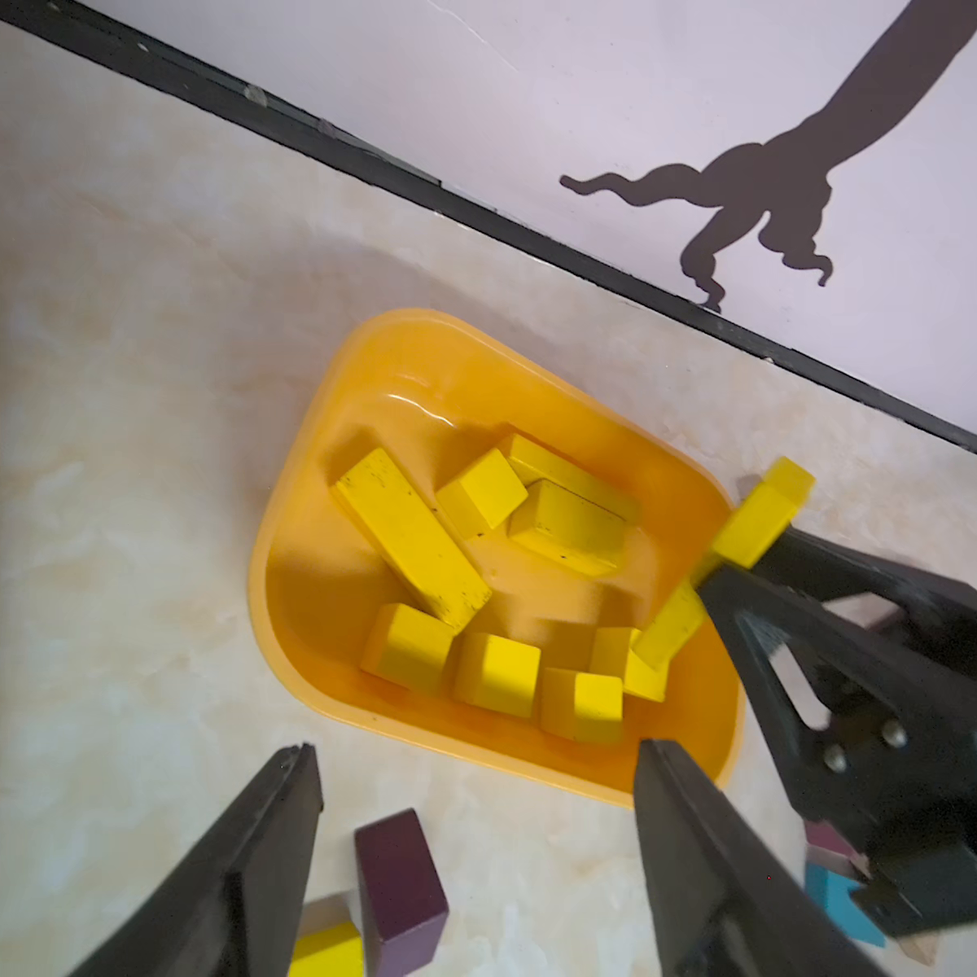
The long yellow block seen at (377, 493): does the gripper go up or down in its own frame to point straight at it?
down
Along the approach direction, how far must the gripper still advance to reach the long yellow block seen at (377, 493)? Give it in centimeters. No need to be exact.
around 17 cm
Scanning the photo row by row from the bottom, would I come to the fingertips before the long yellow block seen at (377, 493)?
yes
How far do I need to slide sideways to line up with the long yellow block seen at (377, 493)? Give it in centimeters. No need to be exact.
left 5 cm
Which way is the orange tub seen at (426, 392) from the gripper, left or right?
left
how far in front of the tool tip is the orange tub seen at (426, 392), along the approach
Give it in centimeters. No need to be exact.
around 21 cm
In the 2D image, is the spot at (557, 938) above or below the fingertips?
below
